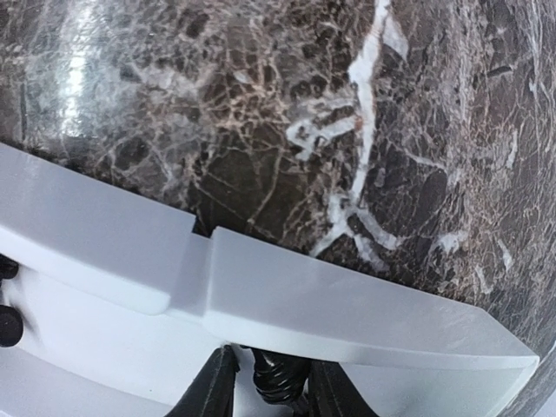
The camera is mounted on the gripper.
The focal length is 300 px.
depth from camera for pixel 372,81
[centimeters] about 8 centimetres
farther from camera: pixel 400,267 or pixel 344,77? pixel 400,267
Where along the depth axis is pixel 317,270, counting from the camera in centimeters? about 8 centimetres
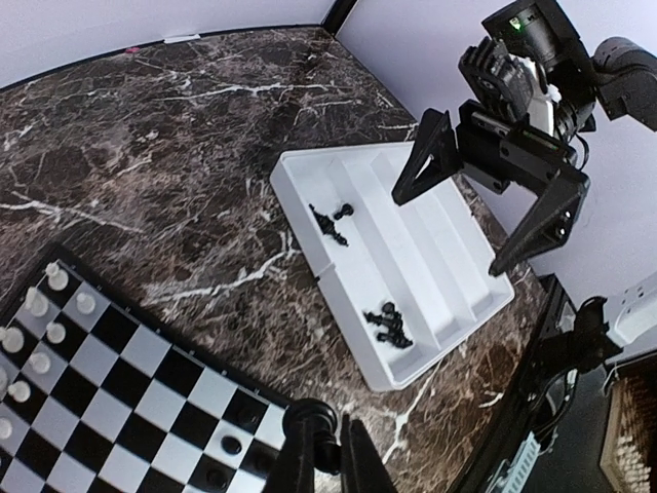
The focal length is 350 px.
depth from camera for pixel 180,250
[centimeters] about 32 centimetres
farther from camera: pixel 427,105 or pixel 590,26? pixel 427,105
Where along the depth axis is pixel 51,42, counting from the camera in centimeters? about 32 centimetres
